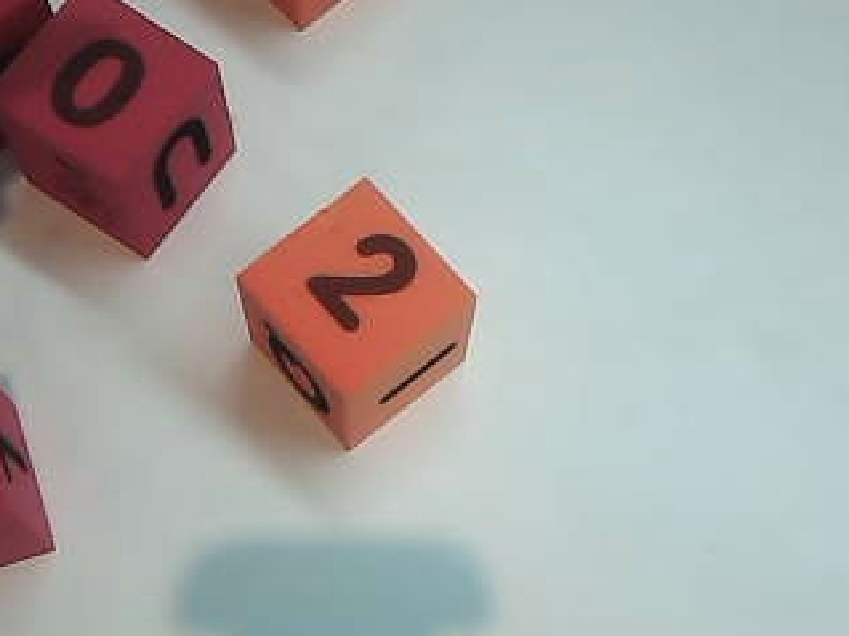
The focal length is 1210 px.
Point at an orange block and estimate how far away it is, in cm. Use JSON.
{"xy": [355, 307], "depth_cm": 34.9}
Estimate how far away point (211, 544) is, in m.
0.379
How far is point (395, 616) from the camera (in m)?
0.376
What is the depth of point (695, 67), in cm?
43.6
